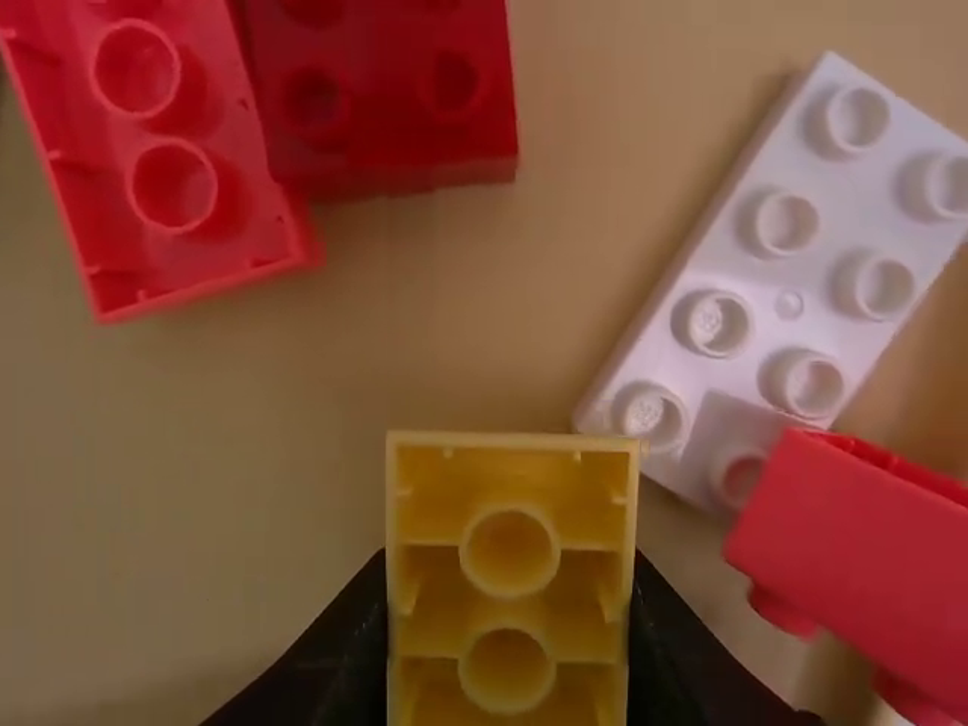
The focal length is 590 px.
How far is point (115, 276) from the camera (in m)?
0.086
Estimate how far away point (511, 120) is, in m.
0.074
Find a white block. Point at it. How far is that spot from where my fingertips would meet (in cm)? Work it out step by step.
Where the fingertips would meet: at (500, 583), depth ~ 9.5 cm
White block: at (835, 223), depth ~ 8.5 cm
Ahead = object depth - fingertip depth = 8.5 - 9.5 = -1.0 cm
Right of the fingertips ~ 4.9 cm
Down from the fingertips ~ -5.6 cm
Distance = sqrt(ahead**2 + right**2 + down**2) = sqrt((-1.0)**2 + 4.9**2 + (-5.6)**2) = 7.5 cm
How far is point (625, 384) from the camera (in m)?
0.089
